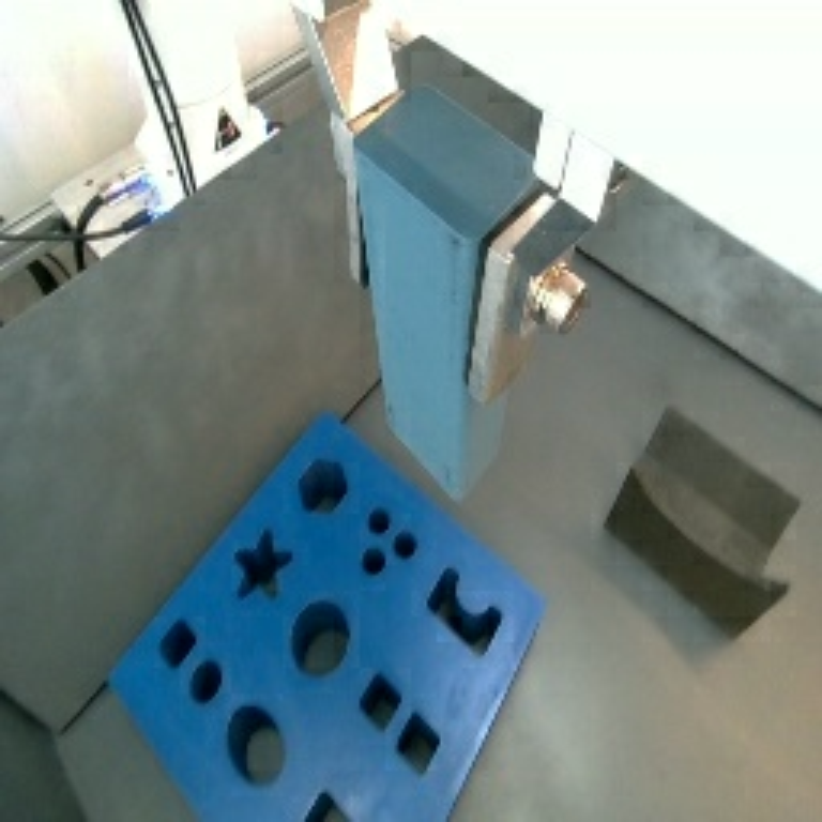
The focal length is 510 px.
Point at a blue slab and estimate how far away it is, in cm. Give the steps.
Position in the image: (431, 630)
Endpoints: (201, 562), (461, 781)
Size in pixels = √((461 − 201)² + (781 − 562)²) = 340 px
Physical size ≈ 22.4 cm
Distance = focal length × physical size ÷ size in pixels = 510 × 22.4 ÷ 340 = 33.6 cm
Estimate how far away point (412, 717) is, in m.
0.341
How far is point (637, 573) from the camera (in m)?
0.429
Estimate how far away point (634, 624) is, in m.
0.409
